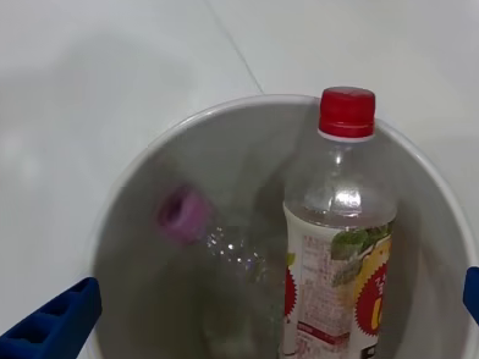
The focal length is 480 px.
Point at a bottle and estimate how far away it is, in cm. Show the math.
Location: (339, 214)
Edges: (288, 250), (388, 253)
Span in the image = sqrt((388 - 288)^2 + (253 - 250)^2) = 100 px
Physical span ≈ 5.9 cm
Depth = focal length * physical span / span in the image = 480 * 5.9 / 100 = 28.3 cm
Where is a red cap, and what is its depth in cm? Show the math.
Location: (351, 114)
Edges: (320, 113), (373, 113)
Span in the image = 373 - 320 = 53 px
Physical span ≈ 2.8 cm
Depth = focal length * physical span / span in the image = 480 * 2.8 / 53 = 25.4 cm
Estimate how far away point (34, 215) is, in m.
0.498
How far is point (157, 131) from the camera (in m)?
0.540
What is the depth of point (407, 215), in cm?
30.5
